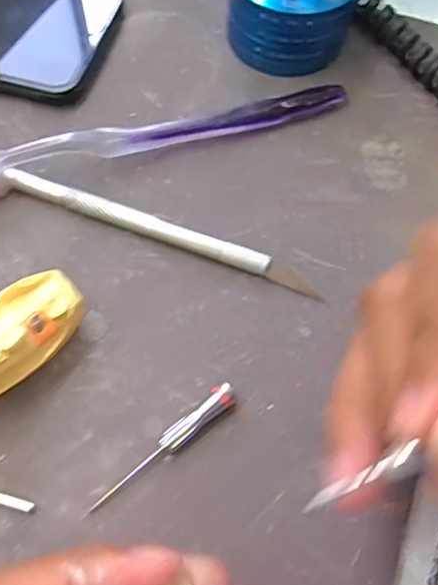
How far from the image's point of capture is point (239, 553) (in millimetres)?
187

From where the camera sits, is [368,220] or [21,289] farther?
[368,220]

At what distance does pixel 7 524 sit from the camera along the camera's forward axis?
0.608 feet

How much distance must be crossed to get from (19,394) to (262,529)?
9.4 cm

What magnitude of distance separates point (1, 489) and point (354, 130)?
0.204m

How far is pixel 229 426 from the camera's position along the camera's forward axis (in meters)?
0.201

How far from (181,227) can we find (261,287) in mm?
39

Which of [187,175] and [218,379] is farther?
[187,175]

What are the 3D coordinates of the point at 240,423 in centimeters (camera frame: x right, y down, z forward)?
(0.7, 4.5, 20.1)

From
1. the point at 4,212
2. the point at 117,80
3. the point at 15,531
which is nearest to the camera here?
the point at 15,531

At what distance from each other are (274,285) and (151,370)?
5.7cm

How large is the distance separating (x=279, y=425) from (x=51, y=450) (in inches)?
3.09

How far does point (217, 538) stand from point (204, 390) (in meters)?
0.048

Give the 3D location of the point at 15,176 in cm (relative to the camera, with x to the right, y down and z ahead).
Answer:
(-8.5, -4.8, 23.3)

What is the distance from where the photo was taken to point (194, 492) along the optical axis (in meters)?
0.193

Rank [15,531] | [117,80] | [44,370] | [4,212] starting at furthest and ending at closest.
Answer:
[117,80], [4,212], [44,370], [15,531]

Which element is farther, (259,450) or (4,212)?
(4,212)

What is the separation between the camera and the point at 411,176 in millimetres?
249

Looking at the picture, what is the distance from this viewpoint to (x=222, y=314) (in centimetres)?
21.9

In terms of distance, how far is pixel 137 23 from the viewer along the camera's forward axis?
27.9cm

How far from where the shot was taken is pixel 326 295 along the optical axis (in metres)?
0.221

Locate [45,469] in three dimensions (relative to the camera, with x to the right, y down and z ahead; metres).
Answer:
(-0.058, 0.059, 0.193)

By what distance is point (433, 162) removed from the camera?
252 millimetres
